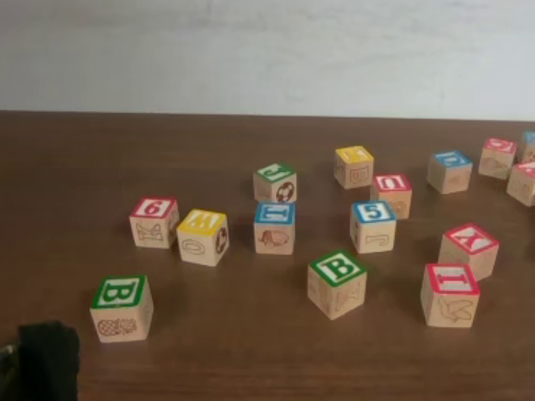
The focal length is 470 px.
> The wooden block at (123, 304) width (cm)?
About 4 cm
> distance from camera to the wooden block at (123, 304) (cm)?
About 29 cm
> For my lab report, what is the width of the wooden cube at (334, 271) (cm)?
About 5 cm
